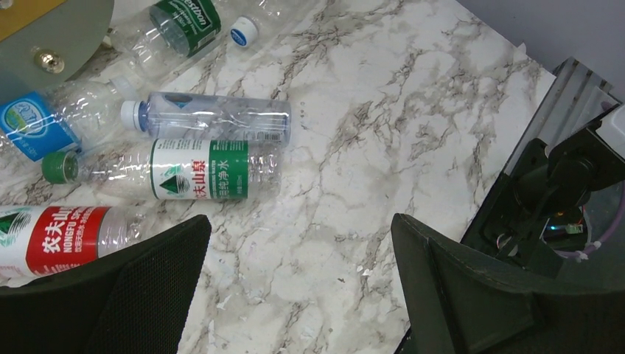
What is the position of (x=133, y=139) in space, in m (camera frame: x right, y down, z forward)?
(-0.206, -0.047, 0.359)

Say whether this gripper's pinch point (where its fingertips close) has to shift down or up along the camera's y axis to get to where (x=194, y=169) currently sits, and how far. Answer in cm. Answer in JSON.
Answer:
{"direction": "up", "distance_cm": 2.9}

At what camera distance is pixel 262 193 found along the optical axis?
1.211ft

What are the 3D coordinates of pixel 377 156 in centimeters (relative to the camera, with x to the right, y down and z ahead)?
(8.3, -3.2, 42.7)

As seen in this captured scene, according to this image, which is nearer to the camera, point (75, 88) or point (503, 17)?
point (75, 88)

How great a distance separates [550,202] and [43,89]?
575 mm

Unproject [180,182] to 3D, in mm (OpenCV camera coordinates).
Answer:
(-131, 1, 310)

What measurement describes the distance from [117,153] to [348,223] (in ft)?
0.91

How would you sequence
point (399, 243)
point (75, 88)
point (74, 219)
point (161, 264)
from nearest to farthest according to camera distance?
point (161, 264) → point (399, 243) → point (74, 219) → point (75, 88)

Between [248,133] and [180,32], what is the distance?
148 millimetres

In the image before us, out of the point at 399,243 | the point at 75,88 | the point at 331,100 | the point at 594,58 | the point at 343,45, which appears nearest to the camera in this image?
the point at 399,243

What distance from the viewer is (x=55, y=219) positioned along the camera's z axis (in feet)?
0.89

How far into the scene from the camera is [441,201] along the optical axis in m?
0.42

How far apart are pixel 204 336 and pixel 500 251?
36.3cm

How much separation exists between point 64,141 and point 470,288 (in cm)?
37.7

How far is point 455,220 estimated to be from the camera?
1.371 feet

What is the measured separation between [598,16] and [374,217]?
0.50 meters

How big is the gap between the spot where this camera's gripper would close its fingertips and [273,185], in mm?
203

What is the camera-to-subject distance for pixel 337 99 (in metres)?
0.45

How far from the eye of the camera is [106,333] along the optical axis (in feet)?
0.25

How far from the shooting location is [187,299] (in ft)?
0.41

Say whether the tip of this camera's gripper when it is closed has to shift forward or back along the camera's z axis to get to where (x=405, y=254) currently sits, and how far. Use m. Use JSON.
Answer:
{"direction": "back", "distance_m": 0.019}

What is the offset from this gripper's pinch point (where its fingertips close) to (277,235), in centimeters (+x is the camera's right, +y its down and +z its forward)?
(-3.6, 4.4, 21.6)

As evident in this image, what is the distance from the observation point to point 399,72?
48.5 centimetres

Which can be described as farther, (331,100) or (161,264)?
(331,100)

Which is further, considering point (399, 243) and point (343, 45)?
point (343, 45)

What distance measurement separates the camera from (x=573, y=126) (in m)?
0.52
